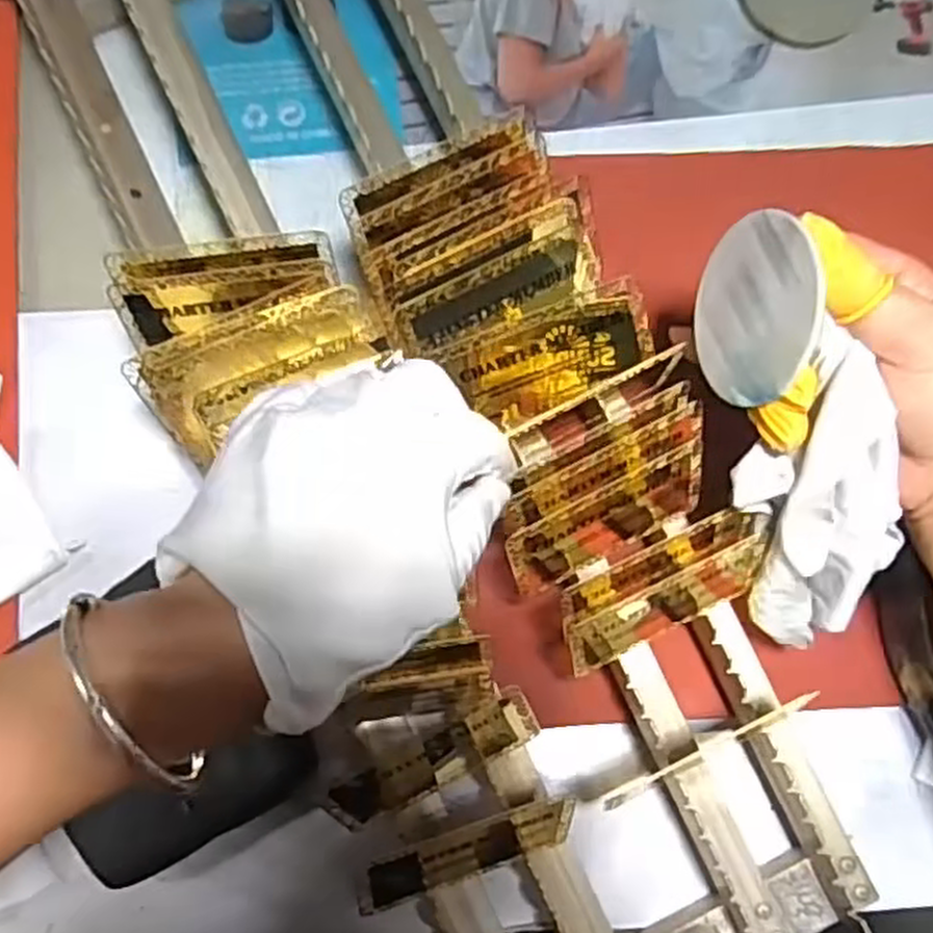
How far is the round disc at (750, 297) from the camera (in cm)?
28.6
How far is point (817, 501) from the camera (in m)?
0.297
